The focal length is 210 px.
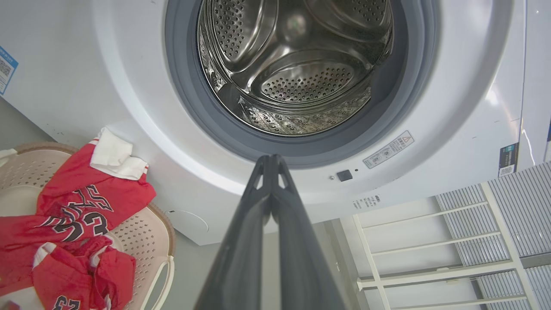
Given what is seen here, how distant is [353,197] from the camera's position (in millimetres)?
390

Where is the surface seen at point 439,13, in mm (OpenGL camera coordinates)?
(184, 151, -223)

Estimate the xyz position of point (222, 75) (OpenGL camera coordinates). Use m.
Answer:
(-0.165, 0.239, -0.674)

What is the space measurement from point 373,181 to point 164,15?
0.404 meters

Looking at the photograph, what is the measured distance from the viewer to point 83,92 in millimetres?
319

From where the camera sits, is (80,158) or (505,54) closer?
(505,54)

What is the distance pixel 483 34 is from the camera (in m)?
0.224

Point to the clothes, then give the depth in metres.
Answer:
[86, 202], 0.371 metres

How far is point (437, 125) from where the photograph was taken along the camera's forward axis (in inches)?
11.77

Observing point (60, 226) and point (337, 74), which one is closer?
point (60, 226)

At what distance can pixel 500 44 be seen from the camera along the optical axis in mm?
217

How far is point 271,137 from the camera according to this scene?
42.8cm

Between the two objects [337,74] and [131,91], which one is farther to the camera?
[337,74]

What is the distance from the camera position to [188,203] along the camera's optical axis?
1.536 feet

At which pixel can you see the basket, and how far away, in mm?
(161, 224), 418 mm

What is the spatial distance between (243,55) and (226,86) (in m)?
0.112

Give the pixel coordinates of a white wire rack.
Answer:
[452, 241]

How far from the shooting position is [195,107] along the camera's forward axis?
337 mm

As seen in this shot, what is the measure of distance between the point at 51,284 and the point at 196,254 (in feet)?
1.187

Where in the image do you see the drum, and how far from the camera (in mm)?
(297,64), 664 mm

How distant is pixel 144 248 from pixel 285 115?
537mm
